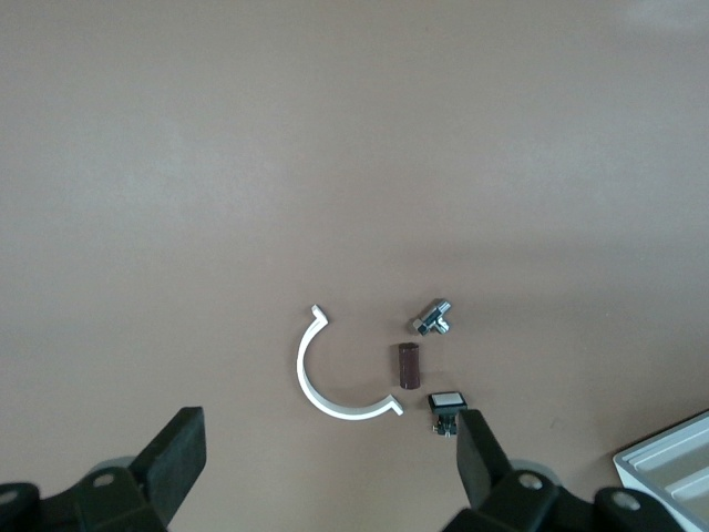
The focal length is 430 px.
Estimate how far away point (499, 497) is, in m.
0.10
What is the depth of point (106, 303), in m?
0.59
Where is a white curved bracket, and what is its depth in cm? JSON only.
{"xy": [352, 415], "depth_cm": 61.3}
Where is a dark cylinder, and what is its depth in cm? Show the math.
Pixel: (410, 379)
Endpoints: (409, 343), (409, 388)
Size in pixels = 388 - 343 = 45 px
True size ≈ 6.4 cm
Distance from the camera = focal length × true size / size in pixels = 430 × 6.4 / 45 = 61.2 cm
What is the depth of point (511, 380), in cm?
64.6
